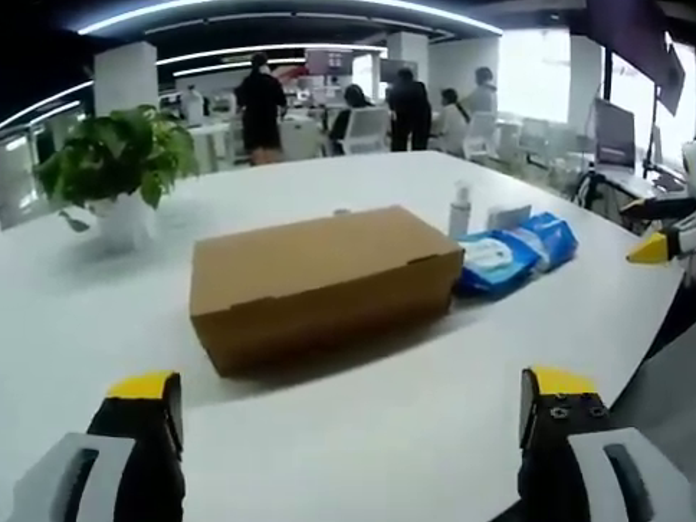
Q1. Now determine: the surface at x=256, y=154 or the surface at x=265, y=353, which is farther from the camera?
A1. The surface at x=256, y=154.

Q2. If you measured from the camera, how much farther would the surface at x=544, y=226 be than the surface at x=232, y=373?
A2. 0.17 meters.

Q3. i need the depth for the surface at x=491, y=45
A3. 4.28 meters.

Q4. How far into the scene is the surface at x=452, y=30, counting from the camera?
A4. 4.59 meters.

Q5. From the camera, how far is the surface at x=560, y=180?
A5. 2.13 meters.

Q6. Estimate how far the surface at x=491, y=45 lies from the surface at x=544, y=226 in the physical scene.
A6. 6.07 meters.

